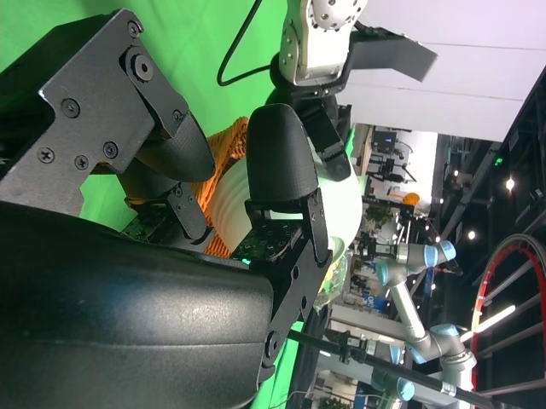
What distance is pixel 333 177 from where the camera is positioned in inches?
14.52

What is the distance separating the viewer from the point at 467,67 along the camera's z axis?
7.523ft

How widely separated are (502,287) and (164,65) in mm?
5765

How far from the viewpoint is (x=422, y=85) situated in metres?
2.482

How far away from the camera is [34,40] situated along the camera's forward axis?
9.32 inches

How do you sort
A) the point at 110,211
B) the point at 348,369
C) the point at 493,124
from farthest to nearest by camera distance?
the point at 493,124, the point at 348,369, the point at 110,211

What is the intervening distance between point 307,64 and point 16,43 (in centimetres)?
23.1

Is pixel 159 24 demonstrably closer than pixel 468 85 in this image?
Yes

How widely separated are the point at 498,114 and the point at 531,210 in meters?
2.809

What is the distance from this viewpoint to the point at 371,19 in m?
2.248

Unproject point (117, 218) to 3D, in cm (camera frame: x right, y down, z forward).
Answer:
(-16.7, 1.5, 34.5)

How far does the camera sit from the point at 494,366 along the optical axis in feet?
15.603

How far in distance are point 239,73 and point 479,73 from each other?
2.396 meters

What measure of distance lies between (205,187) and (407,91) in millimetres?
2600

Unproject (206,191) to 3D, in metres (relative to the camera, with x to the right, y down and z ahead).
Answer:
(-0.075, -0.013, 0.354)

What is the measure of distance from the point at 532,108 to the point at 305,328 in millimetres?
5177

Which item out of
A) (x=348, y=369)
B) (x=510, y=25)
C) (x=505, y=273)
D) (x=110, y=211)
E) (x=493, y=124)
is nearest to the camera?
(x=110, y=211)

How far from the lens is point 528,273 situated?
4.444 m

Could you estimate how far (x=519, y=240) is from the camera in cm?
452.4

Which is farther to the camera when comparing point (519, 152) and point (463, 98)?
point (519, 152)

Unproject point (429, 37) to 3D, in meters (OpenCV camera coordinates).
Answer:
(1.032, -1.128, 2.225)

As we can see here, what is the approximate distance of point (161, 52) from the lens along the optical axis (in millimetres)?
366

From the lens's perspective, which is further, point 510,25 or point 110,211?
point 510,25
